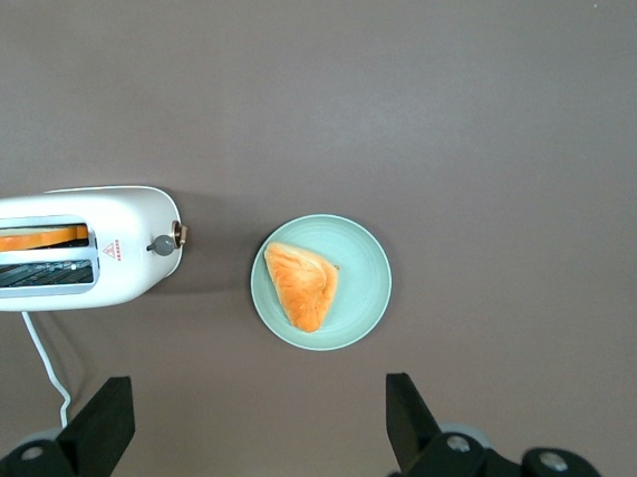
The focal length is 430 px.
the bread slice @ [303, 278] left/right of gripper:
right
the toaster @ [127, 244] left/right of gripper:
left
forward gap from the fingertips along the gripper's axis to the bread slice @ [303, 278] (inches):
16.5
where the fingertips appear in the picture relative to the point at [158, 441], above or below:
above
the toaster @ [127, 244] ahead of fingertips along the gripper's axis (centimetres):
31.3
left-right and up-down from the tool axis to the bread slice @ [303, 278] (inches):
1.0 right / 2.9 down
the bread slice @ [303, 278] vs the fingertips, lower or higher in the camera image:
higher
